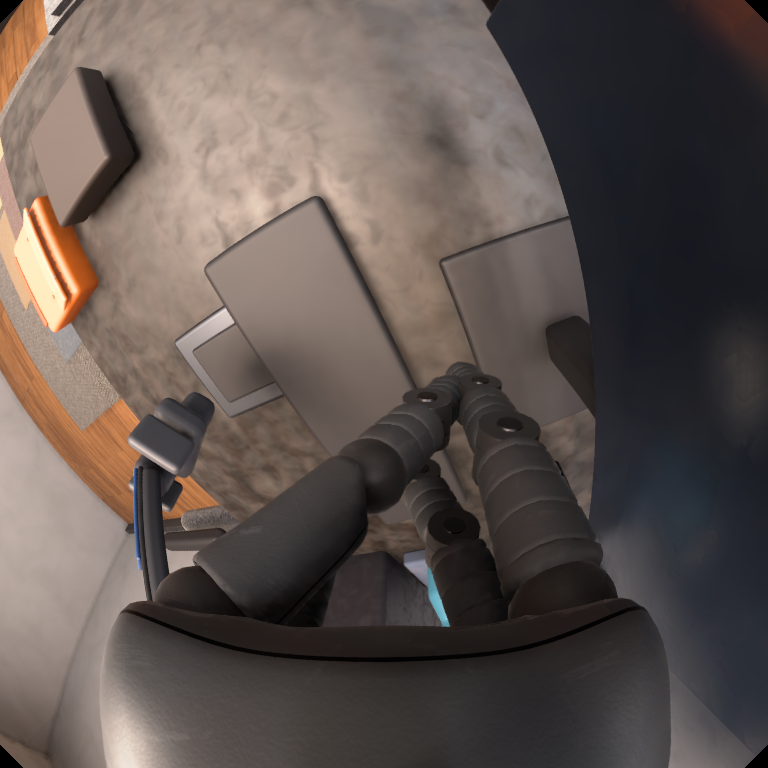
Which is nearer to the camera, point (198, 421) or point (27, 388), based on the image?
point (198, 421)

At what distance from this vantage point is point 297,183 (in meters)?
0.26

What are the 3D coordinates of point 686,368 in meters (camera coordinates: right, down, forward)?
(0.115, -0.006, 0.081)

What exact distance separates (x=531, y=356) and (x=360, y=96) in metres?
0.33

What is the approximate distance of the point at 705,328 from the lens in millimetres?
65

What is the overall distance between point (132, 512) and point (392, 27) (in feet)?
11.22

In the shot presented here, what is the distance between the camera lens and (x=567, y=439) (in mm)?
424

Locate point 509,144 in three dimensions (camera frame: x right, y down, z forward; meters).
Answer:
(0.121, -0.230, 0.228)

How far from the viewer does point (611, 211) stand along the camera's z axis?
94 millimetres

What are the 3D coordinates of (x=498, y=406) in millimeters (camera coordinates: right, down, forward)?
(34, 7, 91)

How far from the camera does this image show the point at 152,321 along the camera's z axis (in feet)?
1.11

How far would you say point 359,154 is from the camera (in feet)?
0.80

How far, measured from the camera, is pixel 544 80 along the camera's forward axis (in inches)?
3.06

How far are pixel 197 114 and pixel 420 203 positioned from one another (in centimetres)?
26.4

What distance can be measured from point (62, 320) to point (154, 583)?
0.42 m

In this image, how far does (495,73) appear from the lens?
18.6 cm

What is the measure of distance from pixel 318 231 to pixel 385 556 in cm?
60.4

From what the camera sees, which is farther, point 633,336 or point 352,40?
point 352,40

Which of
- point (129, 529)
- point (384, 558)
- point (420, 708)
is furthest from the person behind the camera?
point (129, 529)

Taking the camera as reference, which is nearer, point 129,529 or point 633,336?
point 633,336

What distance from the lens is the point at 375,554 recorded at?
603 millimetres

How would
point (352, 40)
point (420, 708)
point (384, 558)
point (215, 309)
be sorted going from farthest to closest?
point (384, 558) > point (215, 309) > point (352, 40) > point (420, 708)

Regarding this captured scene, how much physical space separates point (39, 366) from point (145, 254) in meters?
2.32
